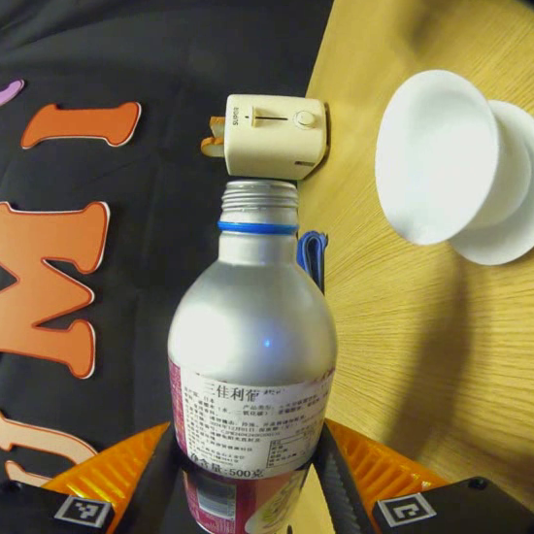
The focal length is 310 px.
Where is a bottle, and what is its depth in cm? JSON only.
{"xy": [253, 338], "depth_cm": 8.7}
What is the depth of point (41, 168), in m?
0.542
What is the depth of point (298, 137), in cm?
41.4
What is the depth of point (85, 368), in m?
0.533
